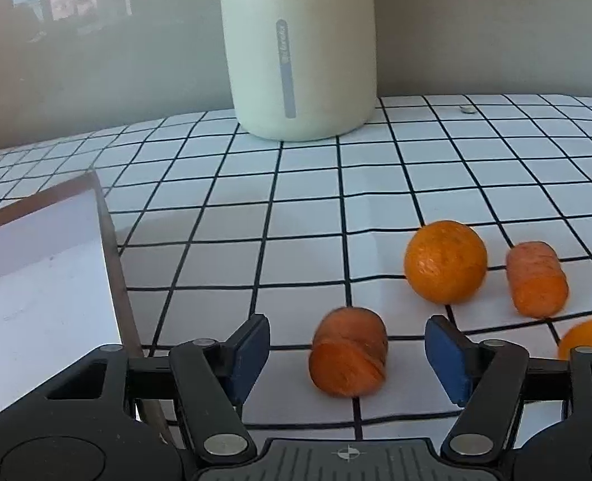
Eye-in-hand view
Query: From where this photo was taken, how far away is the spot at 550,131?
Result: 31.8 centimetres
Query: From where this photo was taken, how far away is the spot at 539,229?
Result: 21.7 centimetres
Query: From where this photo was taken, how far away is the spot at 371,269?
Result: 21.2 centimetres
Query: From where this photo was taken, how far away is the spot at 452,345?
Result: 10.2 centimetres
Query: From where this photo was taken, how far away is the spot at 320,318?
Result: 19.1 centimetres
